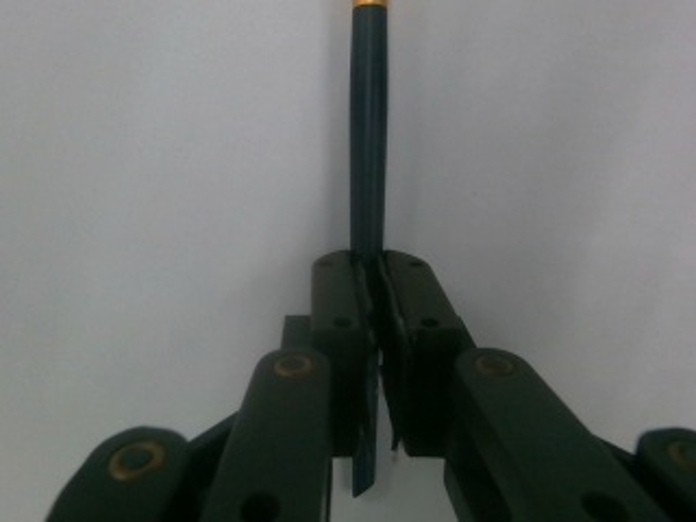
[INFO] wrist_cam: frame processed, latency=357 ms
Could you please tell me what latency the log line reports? The log line reports a latency of 357 ms.
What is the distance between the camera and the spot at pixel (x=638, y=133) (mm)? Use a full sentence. In this image, the depth of the spot at pixel (x=638, y=133) is roughly 117 millimeters.
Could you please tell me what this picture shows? A dark gripper is holding a slim, dark rod-like object with a gold-coloured part at its top, against a plain pale background.
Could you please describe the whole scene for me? Two dark, jointed gripper fingers reach in from the bottom of the picture and meet near the middle. Between them is a slender, dark greenish or black rod that extends to the top edge, where a bit of gold colour is visible. The background is a plain, pale greyish surface with soft shadows and nothing else on it.
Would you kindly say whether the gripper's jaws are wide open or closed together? The jaws are closed together.
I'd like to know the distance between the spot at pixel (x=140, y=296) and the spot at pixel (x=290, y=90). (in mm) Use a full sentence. The Euclidean distance from the spot at pixel (x=140, y=296) to the spot at pixel (x=290, y=90) measures 60 millimeters.
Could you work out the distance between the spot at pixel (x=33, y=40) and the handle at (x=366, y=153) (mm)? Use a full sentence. The distance from the spot at pixel (x=33, y=40) to the handle at (x=366, y=153) is 81 millimeters.
